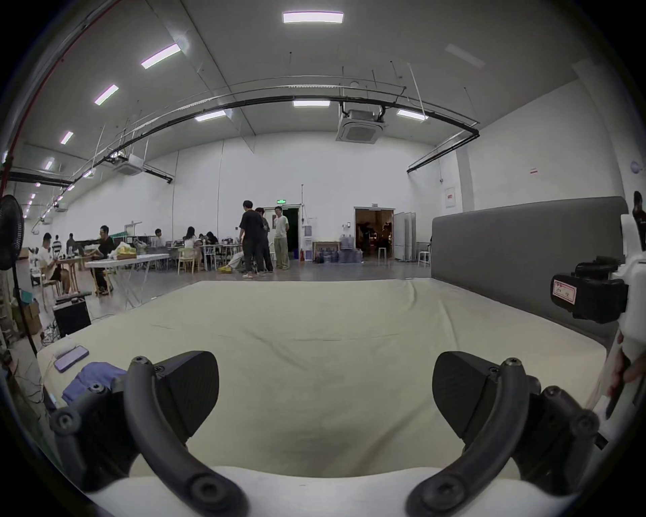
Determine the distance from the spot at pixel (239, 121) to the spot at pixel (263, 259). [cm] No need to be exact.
Just about 485 cm.
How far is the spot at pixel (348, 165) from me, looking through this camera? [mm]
Looks like 7026 mm.
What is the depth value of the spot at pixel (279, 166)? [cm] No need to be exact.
Roughly 690 cm from the viewpoint.
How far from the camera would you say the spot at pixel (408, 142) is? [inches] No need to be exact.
274 in, roughly.
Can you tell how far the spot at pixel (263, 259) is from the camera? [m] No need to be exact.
4.79 m.
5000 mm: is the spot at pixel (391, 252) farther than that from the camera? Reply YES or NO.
YES.
